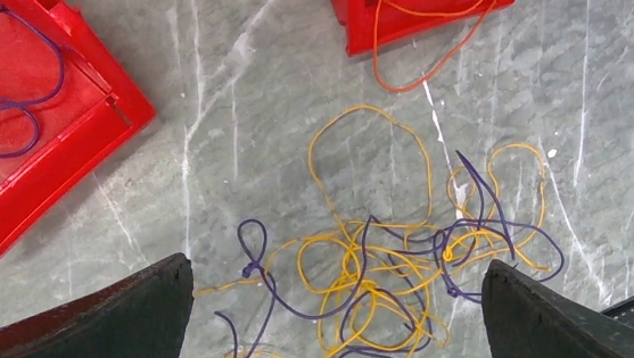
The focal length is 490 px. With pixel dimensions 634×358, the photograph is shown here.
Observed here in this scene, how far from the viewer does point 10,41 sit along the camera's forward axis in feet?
0.936

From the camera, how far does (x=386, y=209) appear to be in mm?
332

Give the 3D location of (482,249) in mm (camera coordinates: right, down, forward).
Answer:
(120, 51, 346)

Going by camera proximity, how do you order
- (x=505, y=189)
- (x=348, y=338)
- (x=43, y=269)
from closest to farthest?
(x=43, y=269) → (x=348, y=338) → (x=505, y=189)

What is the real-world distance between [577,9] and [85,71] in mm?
341

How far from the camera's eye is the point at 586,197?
364 millimetres

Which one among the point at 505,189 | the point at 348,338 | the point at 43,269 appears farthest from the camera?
the point at 505,189

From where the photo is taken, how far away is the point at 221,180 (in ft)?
1.021

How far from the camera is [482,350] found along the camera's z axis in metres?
0.345

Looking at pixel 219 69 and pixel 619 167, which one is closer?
pixel 219 69

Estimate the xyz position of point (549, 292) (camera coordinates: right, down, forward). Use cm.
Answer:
(5.3, 2.6, 10.7)

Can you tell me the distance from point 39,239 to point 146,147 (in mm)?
79

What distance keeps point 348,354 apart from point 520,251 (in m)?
0.147

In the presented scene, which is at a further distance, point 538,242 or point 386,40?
point 538,242

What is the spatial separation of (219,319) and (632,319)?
0.323 metres

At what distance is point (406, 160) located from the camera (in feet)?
1.100

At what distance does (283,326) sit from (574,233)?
0.230 m

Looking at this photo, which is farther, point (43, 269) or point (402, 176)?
point (402, 176)

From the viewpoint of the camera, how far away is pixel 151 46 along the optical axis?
1.000ft

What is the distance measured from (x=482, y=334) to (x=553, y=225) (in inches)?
3.91

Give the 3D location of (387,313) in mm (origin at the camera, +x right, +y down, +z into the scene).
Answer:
(49, 93, 331)

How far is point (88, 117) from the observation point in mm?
255

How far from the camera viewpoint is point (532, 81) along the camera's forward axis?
1.166 feet
